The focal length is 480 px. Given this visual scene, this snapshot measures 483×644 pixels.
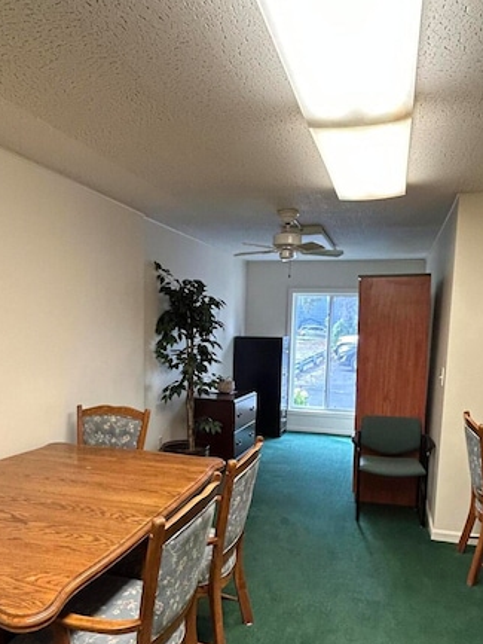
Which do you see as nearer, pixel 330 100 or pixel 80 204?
pixel 330 100

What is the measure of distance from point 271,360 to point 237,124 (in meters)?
4.33

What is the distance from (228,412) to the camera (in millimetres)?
4774

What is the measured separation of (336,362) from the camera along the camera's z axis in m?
6.82

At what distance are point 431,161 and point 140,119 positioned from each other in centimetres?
153

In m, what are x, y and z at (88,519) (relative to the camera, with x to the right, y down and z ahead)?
(-0.56, 0.74, 1.66)

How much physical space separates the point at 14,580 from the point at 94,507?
58 cm

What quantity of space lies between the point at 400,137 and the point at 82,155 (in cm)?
166

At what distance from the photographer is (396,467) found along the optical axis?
12.0ft

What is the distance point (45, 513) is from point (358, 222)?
347cm

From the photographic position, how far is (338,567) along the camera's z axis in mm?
2843

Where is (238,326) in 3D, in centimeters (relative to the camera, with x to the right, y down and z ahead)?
(-5, 14, 686)

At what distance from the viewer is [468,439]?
280 centimetres

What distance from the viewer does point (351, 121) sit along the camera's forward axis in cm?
193

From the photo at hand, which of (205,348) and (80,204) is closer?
(80,204)

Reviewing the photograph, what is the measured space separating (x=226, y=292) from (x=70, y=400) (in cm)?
339

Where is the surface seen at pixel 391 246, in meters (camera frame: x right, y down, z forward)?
(1.64, -0.76, 5.48)

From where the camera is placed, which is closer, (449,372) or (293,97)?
(293,97)

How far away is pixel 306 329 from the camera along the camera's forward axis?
6955 millimetres

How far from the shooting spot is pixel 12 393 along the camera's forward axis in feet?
8.67

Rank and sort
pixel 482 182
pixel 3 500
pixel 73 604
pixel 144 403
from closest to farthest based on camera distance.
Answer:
1. pixel 73 604
2. pixel 3 500
3. pixel 482 182
4. pixel 144 403

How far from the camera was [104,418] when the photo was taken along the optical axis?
9.94 ft

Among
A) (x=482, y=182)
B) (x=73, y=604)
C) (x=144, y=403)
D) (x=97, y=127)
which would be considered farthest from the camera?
(x=144, y=403)
